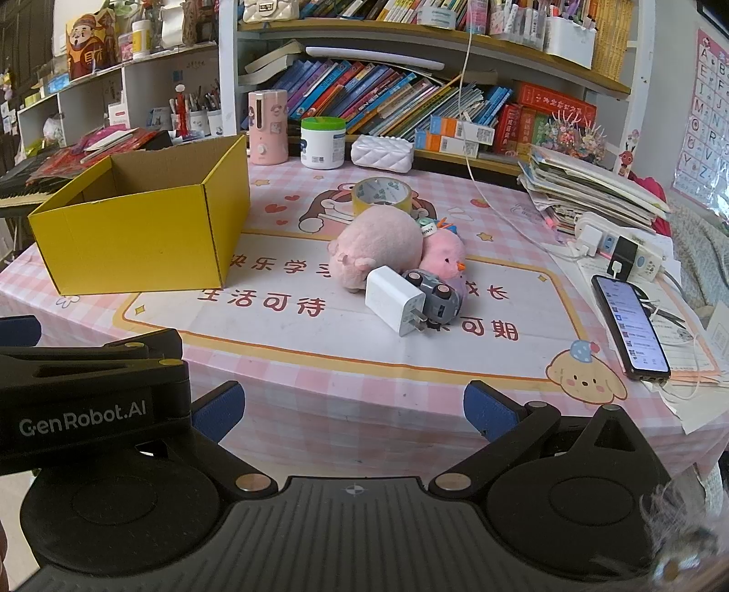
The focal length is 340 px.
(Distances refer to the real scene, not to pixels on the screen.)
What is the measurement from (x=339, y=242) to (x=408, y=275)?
7.6 cm

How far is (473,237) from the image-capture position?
48.6 cm

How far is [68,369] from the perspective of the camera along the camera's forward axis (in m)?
0.06

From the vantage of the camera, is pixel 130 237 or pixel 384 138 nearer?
pixel 130 237

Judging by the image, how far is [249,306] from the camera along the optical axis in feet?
1.11

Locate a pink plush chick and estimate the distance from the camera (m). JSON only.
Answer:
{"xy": [444, 257], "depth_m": 0.353}

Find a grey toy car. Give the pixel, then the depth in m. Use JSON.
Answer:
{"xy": [433, 296], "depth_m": 0.311}

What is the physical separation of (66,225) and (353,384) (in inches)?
13.78

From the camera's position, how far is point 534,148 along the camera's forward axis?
57.1 cm

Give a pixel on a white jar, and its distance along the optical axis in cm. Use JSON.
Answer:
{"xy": [322, 144], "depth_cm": 63.6}

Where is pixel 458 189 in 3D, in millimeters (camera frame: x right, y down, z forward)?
(216, -232, 647)

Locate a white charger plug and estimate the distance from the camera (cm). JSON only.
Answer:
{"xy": [394, 301], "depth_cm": 30.1}

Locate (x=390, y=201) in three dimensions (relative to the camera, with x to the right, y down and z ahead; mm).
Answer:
(60, -159, 520)

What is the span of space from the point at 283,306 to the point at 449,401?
18.6cm

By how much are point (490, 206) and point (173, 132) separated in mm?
930

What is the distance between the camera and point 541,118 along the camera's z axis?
699mm

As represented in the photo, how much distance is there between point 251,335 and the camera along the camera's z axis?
0.31 metres

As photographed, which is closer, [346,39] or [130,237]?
[130,237]

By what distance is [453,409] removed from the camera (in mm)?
259

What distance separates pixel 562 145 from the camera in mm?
634

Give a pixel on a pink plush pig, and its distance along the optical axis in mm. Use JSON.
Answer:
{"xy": [378, 246], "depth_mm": 330}

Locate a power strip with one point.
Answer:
(648, 262)

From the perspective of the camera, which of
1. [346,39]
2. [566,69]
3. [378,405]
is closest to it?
[378,405]
